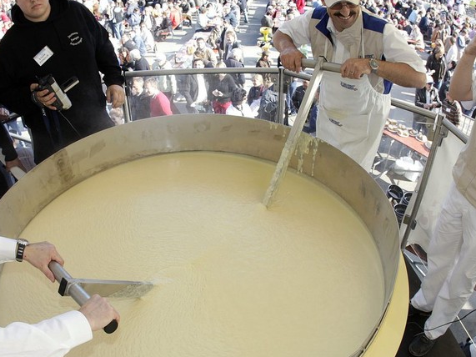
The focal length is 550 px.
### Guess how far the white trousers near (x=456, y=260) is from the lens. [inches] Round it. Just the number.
117

